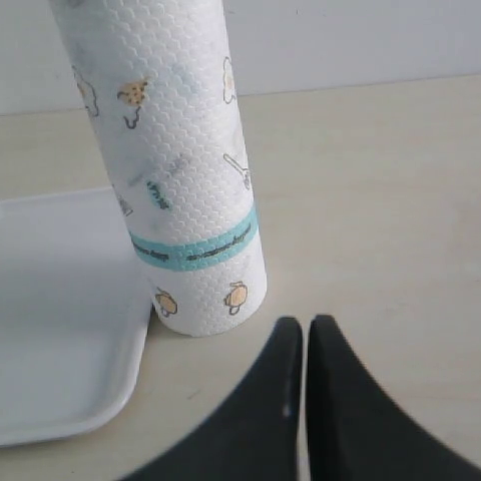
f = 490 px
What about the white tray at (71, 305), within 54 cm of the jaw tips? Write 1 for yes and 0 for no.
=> 1
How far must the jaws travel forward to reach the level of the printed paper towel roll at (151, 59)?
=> 14.1 cm
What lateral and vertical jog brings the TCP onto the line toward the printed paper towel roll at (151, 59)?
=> Left: 7.1 cm, up: 6.1 cm
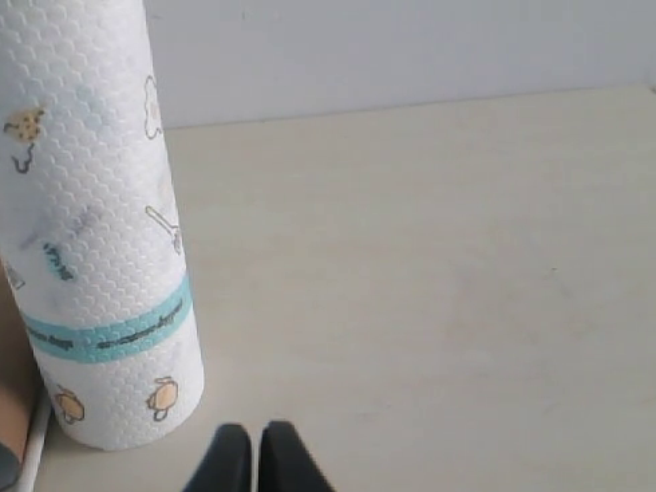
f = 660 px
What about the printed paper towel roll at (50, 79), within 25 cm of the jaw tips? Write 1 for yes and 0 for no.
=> 1
